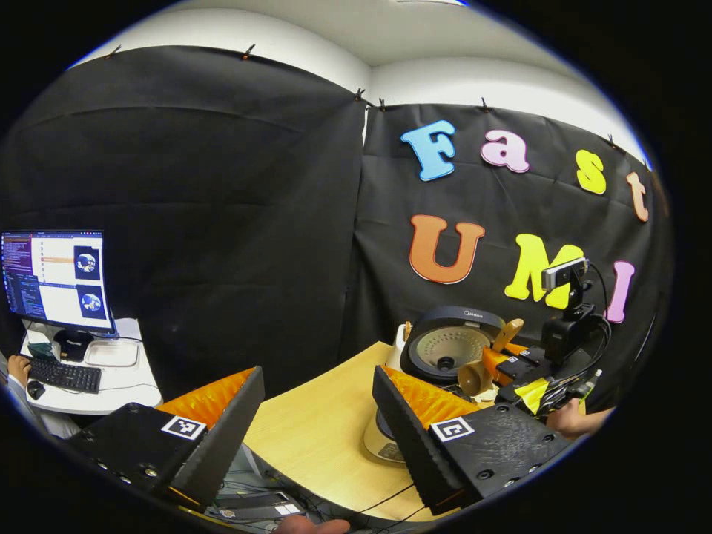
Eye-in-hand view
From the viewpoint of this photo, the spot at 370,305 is 107 centimetres away.
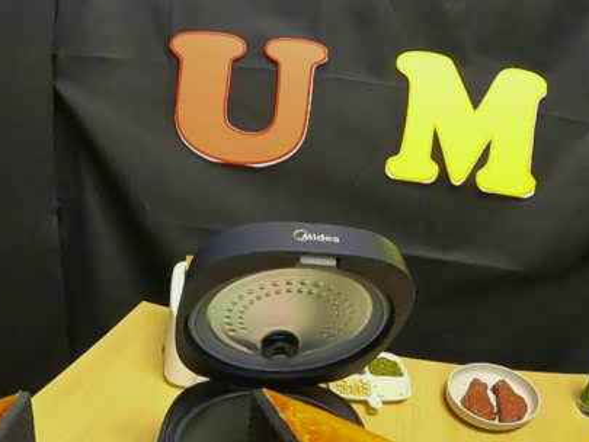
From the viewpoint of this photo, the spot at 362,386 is 70 centimetres away.
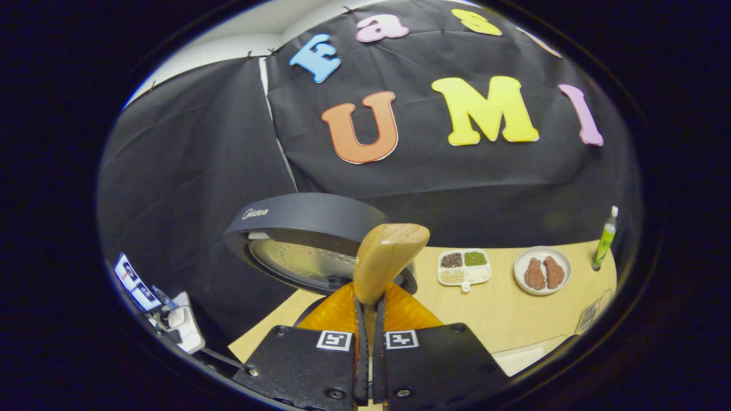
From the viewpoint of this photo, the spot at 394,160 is 63 centimetres away.
